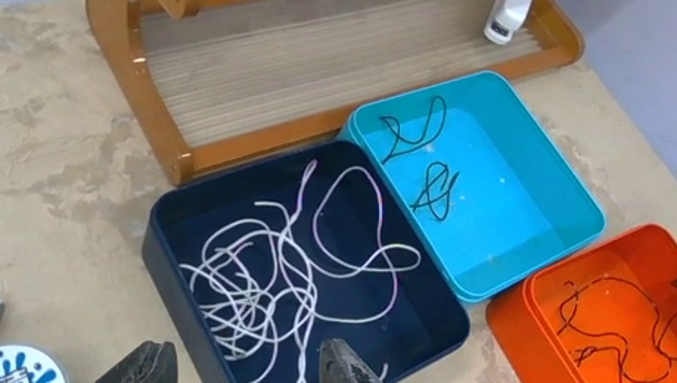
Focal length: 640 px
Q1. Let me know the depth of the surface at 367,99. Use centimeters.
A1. 60.4

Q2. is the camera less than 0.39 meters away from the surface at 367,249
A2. no

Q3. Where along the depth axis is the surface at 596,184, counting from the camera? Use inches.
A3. 26.8

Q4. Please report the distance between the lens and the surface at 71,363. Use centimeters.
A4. 40.1

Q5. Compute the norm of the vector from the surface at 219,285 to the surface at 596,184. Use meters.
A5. 0.424

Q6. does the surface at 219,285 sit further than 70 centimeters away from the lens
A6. no

